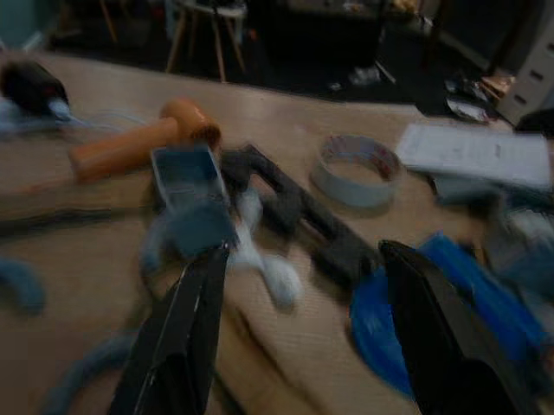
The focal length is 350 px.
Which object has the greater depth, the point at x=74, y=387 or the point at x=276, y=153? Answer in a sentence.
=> In terms of distance to the camera, between the point at x=74, y=387 and the point at x=276, y=153 the larger belongs to the point at x=276, y=153.
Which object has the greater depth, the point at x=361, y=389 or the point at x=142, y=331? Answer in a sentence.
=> In terms of distance to the camera, between the point at x=361, y=389 and the point at x=142, y=331 the larger belongs to the point at x=361, y=389.
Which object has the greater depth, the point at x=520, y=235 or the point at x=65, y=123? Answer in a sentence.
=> In terms of distance to the camera, between the point at x=520, y=235 and the point at x=65, y=123 the larger belongs to the point at x=65, y=123.
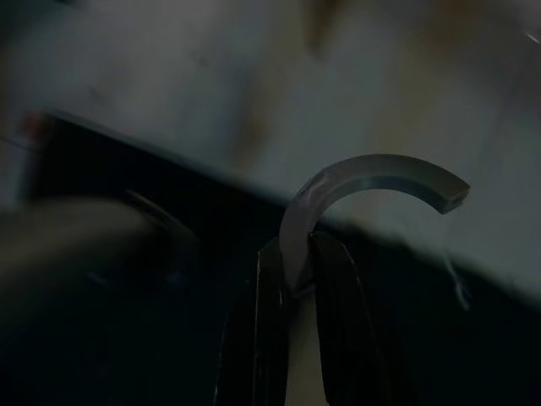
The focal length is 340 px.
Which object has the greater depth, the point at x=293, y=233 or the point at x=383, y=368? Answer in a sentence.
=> In terms of distance to the camera, between the point at x=293, y=233 and the point at x=383, y=368 the larger belongs to the point at x=293, y=233.
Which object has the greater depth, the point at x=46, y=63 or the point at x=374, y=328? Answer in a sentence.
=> In terms of distance to the camera, between the point at x=46, y=63 and the point at x=374, y=328 the larger belongs to the point at x=46, y=63.
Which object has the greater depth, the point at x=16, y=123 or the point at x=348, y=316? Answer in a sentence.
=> In terms of distance to the camera, between the point at x=16, y=123 and the point at x=348, y=316 the larger belongs to the point at x=16, y=123.
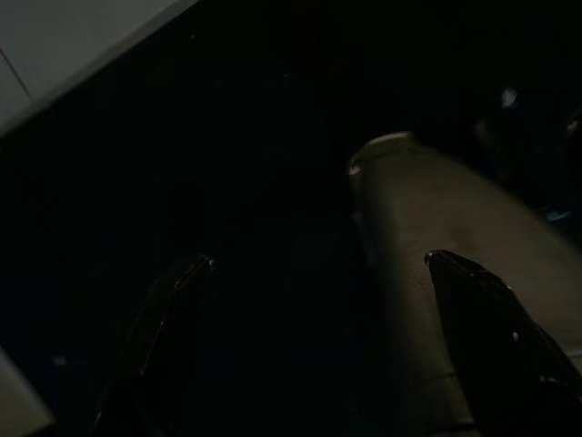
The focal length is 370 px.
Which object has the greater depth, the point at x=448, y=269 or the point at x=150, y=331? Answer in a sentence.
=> In terms of distance to the camera, between the point at x=448, y=269 and the point at x=150, y=331 the larger belongs to the point at x=448, y=269.
